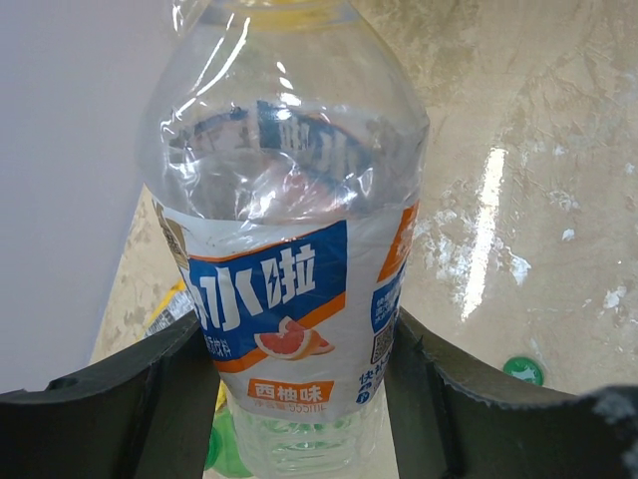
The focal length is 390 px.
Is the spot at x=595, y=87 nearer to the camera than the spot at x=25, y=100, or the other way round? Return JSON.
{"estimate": "spot at x=595, y=87"}
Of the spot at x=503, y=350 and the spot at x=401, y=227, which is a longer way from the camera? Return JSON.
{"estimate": "spot at x=503, y=350"}
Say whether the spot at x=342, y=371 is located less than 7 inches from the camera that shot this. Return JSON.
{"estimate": true}
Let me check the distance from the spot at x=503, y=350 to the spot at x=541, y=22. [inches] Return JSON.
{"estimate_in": 12.5}
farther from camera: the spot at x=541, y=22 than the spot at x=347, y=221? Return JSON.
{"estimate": true}
